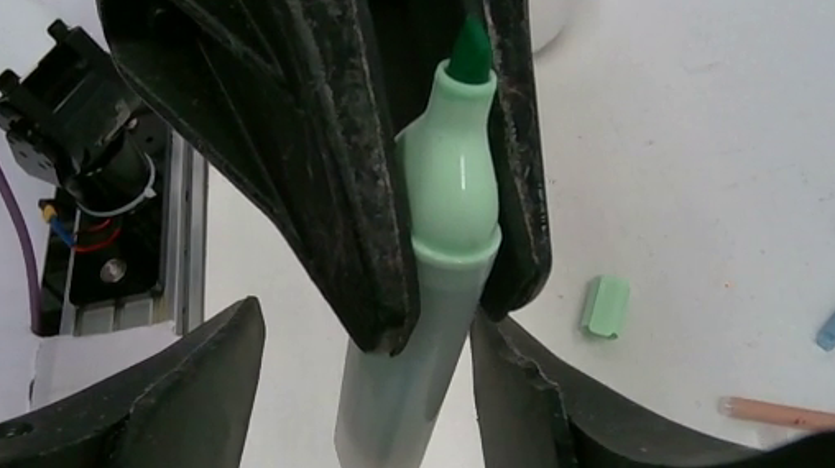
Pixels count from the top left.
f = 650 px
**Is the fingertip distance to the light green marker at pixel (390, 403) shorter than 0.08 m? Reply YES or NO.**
YES

